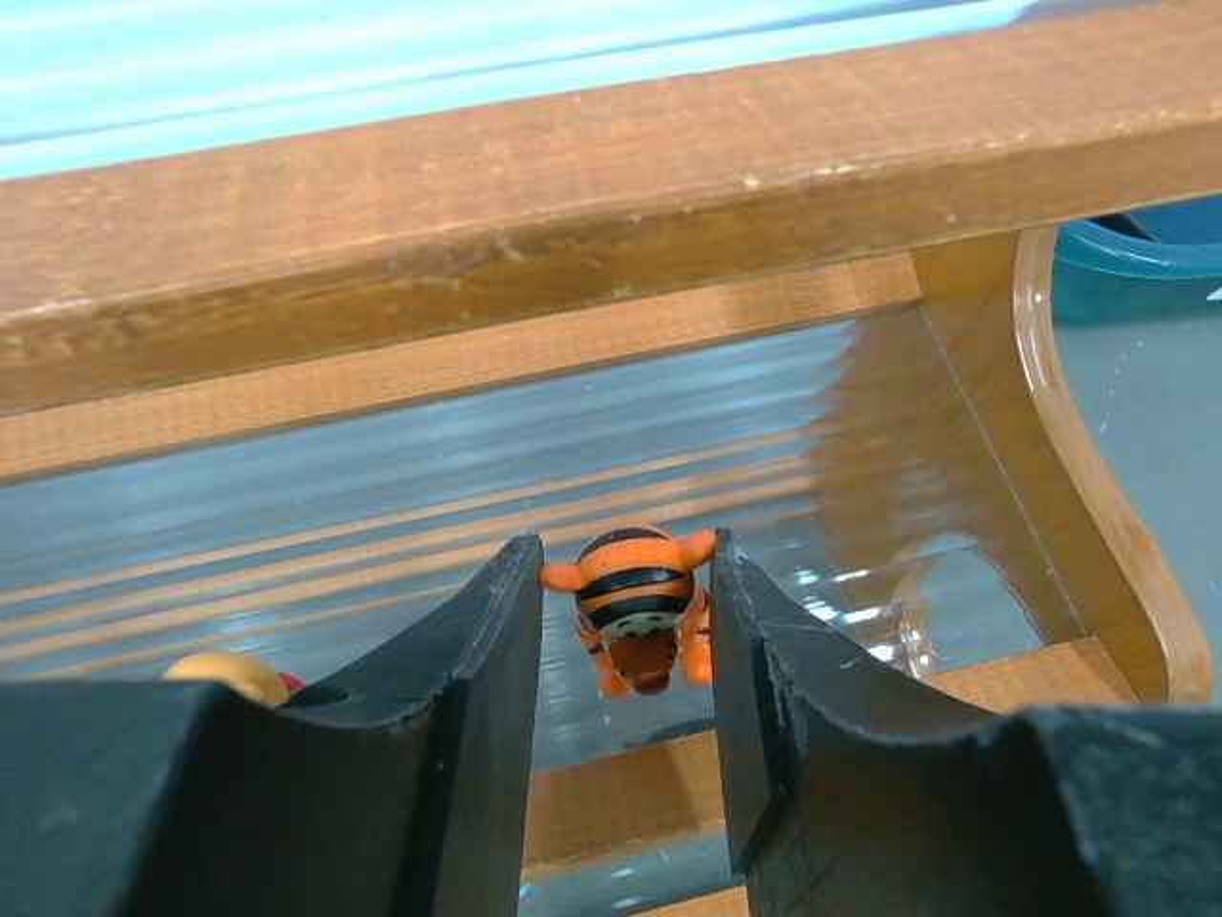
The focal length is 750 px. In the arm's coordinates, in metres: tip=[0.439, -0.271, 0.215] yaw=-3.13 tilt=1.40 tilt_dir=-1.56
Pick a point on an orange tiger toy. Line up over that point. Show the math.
Orange tiger toy: pixel (642, 606)
Where the gripper would land: (625, 555)
Gap right in the image ≈ 0.003 m
Gap up in the image ≈ -0.012 m
Image right, in the arm's axes = (cos(yaw), sin(yaw)) = (cos(-3.13), sin(-3.13)) = (-1.000, -0.012)
Image up, in the arm's axes = (-sin(yaw), cos(yaw)) = (0.012, -1.000)
Move = gap right · image right + gap up · image up = 0.003 · (-1.000, -0.012) + (-0.012) · (0.012, -1.000) = (-0.003, 0.012) m
Goal = tip + move = (0.439, -0.271) + (-0.003, 0.012) = (0.436, -0.259) m
Length of the move = √((-0.003)² + 0.012²) = 0.012 m
Lined up before the move (within 0.02 m)? 0.012 < 0.02, so yes
